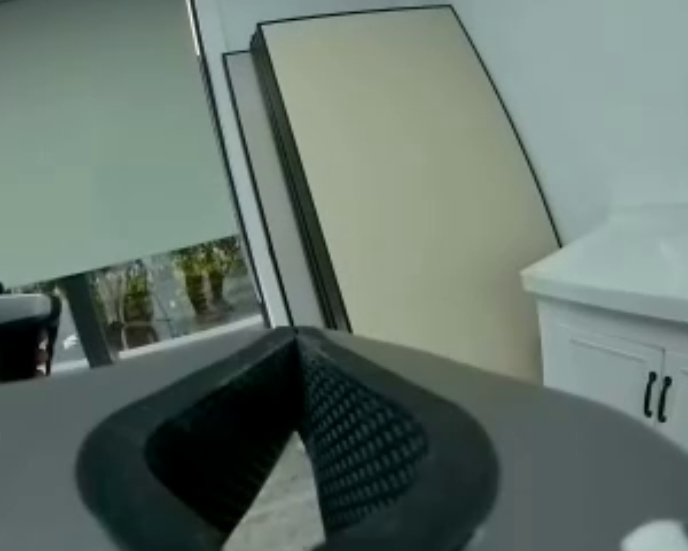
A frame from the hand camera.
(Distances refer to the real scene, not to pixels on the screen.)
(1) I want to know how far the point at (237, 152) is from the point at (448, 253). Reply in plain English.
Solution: I get 1.022 metres.
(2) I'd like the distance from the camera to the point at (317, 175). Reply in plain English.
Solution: About 1.040 metres.
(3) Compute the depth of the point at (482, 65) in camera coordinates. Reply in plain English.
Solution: Roughly 1.233 metres from the viewpoint.
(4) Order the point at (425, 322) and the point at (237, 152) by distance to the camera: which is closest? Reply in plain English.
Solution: The point at (425, 322), I think.
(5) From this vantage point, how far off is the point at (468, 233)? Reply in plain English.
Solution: Looks like 1.180 metres.
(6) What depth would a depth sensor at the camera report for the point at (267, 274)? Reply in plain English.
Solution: It's 1.636 metres away.
